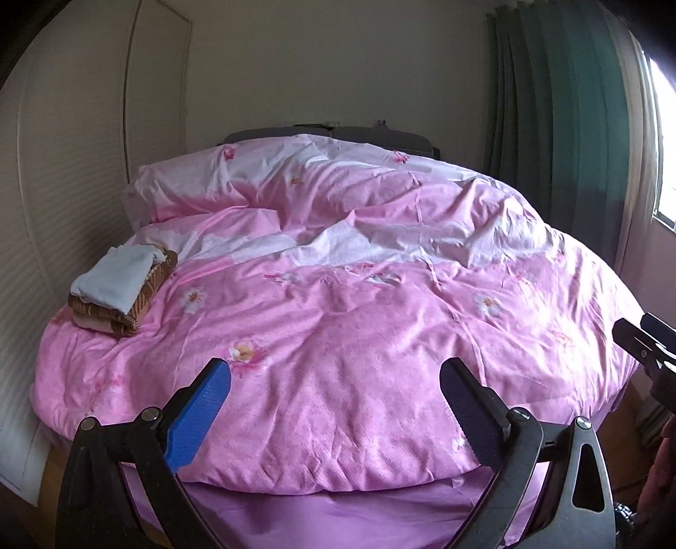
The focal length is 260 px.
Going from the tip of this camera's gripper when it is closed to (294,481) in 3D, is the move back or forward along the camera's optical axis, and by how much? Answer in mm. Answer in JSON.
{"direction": "forward", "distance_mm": 103}

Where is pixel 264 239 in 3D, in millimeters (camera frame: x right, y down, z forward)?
(-168, -113, 602)

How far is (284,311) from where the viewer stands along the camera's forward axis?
0.422 metres

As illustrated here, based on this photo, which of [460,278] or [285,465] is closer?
[285,465]

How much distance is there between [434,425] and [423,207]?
0.554m

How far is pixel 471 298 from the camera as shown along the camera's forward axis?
1.643 feet

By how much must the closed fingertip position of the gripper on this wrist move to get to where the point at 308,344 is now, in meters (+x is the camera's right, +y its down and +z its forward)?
(-0.038, 0.049, 0.239)

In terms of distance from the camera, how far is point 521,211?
2.349ft

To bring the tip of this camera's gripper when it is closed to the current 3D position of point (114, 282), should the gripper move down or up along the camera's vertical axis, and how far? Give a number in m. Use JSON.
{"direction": "up", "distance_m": 0.042}

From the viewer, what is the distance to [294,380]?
0.320m

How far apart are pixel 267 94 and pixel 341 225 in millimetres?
1996

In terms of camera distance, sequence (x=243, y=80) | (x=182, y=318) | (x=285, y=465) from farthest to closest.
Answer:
(x=243, y=80) → (x=182, y=318) → (x=285, y=465)

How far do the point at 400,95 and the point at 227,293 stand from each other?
2389 millimetres

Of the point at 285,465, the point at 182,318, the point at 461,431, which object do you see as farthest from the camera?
the point at 182,318

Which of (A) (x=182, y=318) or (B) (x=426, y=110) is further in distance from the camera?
(B) (x=426, y=110)

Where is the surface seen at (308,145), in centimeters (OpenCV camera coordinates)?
(-8.7, -46.8, 76.5)

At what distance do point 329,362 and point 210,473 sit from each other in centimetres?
22.0

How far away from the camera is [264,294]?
44.6cm

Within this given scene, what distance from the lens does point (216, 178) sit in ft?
2.234

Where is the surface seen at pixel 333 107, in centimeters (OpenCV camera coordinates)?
(-1.3, -157.8, 189.1)

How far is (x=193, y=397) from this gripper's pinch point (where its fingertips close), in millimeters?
73

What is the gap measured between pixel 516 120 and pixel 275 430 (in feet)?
8.324

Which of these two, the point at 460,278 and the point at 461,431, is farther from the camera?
the point at 460,278

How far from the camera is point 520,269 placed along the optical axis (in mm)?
566

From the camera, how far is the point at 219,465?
233 millimetres

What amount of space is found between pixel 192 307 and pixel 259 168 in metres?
0.501

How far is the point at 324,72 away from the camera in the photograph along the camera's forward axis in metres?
1.690
